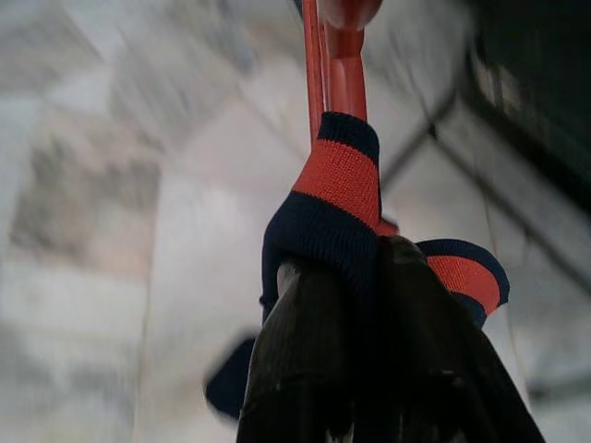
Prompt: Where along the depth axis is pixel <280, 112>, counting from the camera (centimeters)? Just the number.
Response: 79.6

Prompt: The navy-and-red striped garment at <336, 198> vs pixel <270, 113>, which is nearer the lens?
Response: navy-and-red striped garment at <336, 198>

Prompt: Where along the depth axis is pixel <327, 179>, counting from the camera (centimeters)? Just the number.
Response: 8.6

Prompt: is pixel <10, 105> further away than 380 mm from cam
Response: yep

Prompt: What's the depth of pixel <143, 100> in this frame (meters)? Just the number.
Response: 0.840

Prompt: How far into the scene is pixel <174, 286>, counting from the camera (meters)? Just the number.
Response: 0.697

